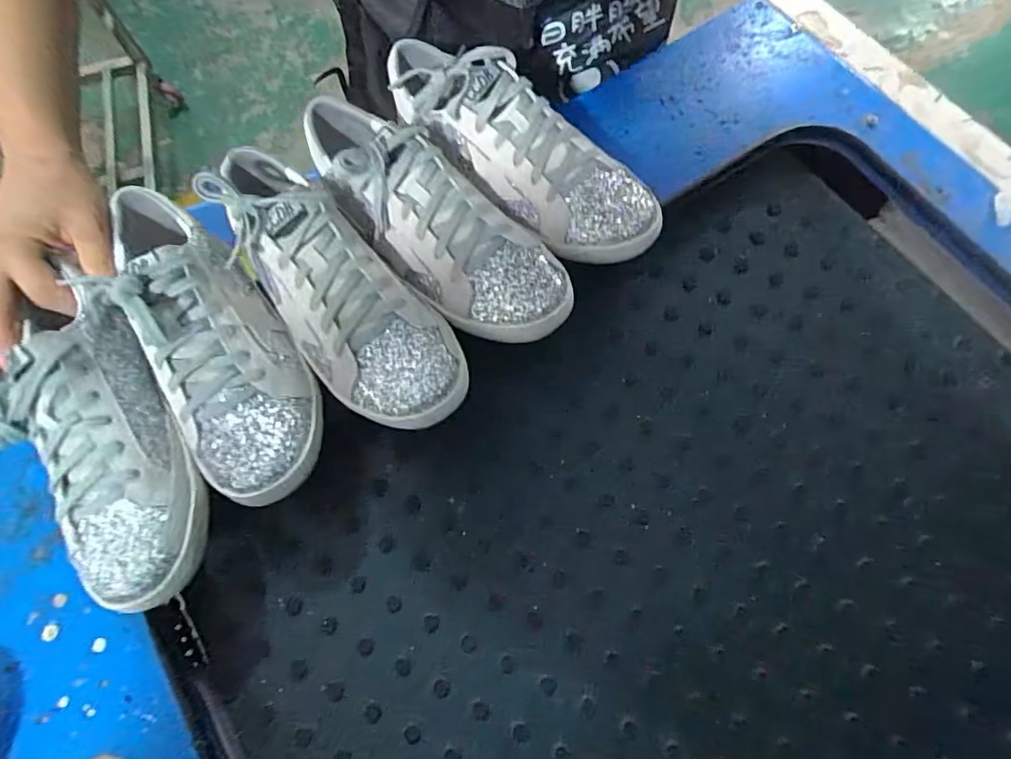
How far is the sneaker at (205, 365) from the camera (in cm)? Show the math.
Edge pixels: (138, 186), (287, 496)
Physical size across the view ≈ 22.9 cm
Apparent size = √((287 - 138)² + (496 - 186)²) = 344 px
Focal length ≈ 560 px
Depth = focal length × physical size / apparent size = 560 × 22.9 / 344 = 37.3 cm
